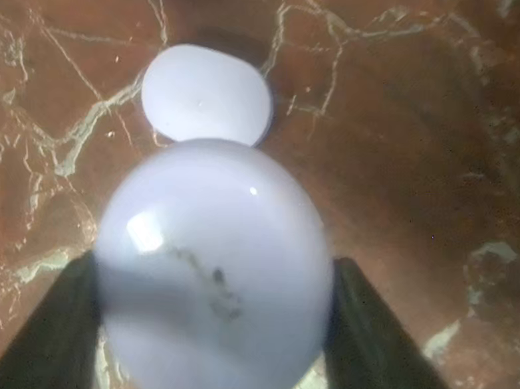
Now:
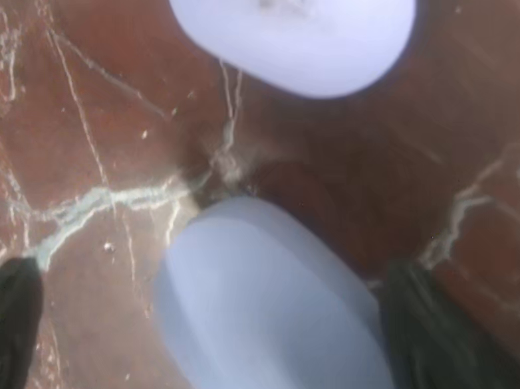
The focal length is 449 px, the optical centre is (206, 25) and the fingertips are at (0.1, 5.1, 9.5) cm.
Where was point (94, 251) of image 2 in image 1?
[102, 142]
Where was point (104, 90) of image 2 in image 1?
[86, 47]
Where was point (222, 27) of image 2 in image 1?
out of view
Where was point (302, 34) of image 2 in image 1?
out of view
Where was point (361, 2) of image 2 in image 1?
out of view
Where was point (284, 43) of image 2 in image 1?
out of view
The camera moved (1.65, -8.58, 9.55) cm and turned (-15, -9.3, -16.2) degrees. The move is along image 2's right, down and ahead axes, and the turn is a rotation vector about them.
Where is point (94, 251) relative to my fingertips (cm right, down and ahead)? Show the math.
In image 1: (102, 142)
Lens distortion: small
With the camera's turn undone = (102, 142) rotated by (15, 9.3, 16.2) degrees = (167, 0)
Shift in y = 0 − 251 = -251 px
Pixels from centre = 0 − 25 = -25 px
Depth = (focal length × move down − pixels from centre × move ahead) ÷ shift = (449 × (-8.58) − (-25) × 9.55) ÷ (-251) = (-3852.42 − (-238.75)) ÷ (-251) = -3613.67 ÷ (-251) = 14.4 cm
Right of the camera ≈ -3.6 cm
Down from the camera ≈ 6.8 cm
From the fingertips = (right, down, depth) − fingertips = (-3.6, 6.8, 14.4) − (0.1, 5.1, 9.5) = (-3.7, 1.7, 4.9) cm
Between the fingers? no
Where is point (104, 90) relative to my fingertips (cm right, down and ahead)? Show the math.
In image 1: (86, 47)
Lens distortion: small
With the camera's turn undone = (86, 47) rotated by (15, 9.3, 16.2) degrees = (174, -94)
Shift in y = -94 − 90 = -184 px
Pixels from centre = -94 − 25 = -119 px
Depth = (focal length × move down − pixels from centre × move ahead) ÷ shift = (449 × (-8.58) − (-119) × 9.55) ÷ (-184) = (-3852.42 − (-1136.45)) ÷ (-184) = -2715.97 ÷ (-184) = 14.8 cm
Right of the camera = (x − centre x) × depth ÷ focal length = (104 − 206) × 14.8 ÷ 449 = -3.4 cm
Down from the camera = (y − centre y) × depth ÷ focal length = (90 − 25) × 14.8 ÷ 449 = 2.1 cm
From the fingertips = (right, down, depth) − fingertips = (-3.4, 2.1, 14.8) − (0.1, 5.1, 9.5) = (-3.5, -3.0, 5.3) cm
Between the fingers? no
